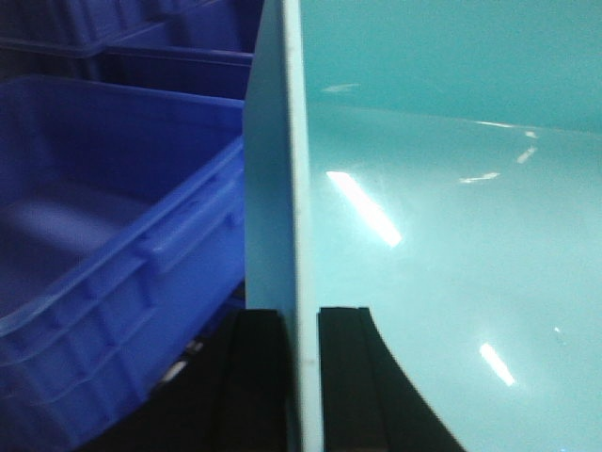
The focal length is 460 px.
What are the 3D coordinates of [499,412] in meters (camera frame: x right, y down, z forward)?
(0.080, 0.079, 0.179)

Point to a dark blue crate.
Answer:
[93, 245]

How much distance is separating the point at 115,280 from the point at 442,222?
0.757 feet

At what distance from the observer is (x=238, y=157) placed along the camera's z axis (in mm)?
431

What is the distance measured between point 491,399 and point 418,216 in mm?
81

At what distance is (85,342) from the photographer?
1.056 ft

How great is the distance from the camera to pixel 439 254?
20.8cm

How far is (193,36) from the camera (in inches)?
35.08

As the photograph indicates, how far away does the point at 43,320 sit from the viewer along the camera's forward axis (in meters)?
0.288

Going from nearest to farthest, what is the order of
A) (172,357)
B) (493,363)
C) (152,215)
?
(493,363) < (152,215) < (172,357)

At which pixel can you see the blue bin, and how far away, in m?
[451,234], 0.213 m

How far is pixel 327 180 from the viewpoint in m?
0.216

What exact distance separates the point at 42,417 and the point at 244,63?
48.3 cm

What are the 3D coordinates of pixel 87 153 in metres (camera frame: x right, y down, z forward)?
(-0.285, -0.072, 0.656)

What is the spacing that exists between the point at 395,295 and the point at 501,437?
0.063 m

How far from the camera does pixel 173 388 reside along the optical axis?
0.077 meters

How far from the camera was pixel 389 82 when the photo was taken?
0.789ft

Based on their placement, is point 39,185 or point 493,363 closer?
point 493,363
